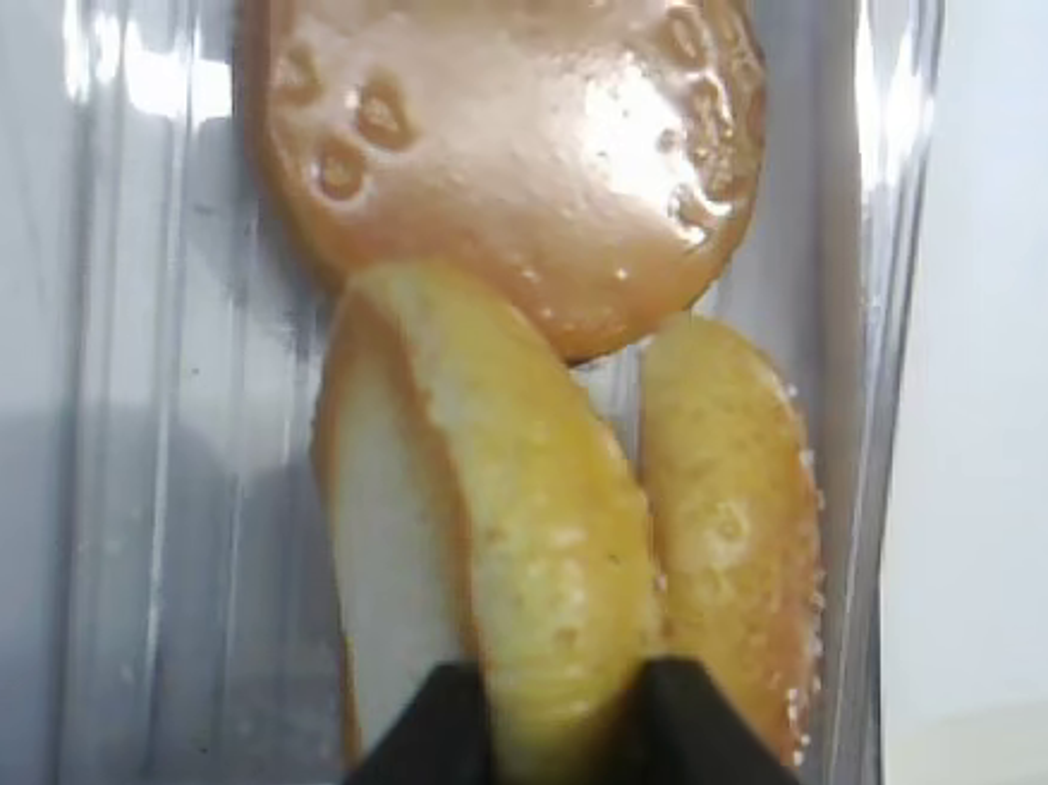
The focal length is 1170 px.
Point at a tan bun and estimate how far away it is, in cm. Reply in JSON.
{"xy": [563, 149], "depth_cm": 19.7}
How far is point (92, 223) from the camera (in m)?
0.197
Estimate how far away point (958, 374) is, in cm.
26.6
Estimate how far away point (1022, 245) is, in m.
0.269
